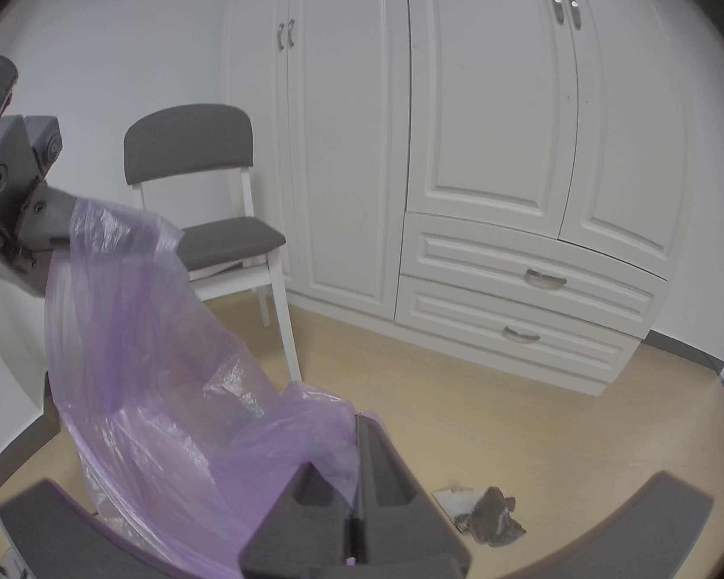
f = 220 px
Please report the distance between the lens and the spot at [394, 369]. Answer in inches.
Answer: 26.8
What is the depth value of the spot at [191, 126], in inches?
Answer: 17.6
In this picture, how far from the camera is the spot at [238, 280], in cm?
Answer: 38.0
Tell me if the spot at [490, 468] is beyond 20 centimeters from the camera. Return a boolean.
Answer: True
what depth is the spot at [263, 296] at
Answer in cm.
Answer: 81.8
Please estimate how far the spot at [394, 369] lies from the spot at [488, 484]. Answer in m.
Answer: 0.414
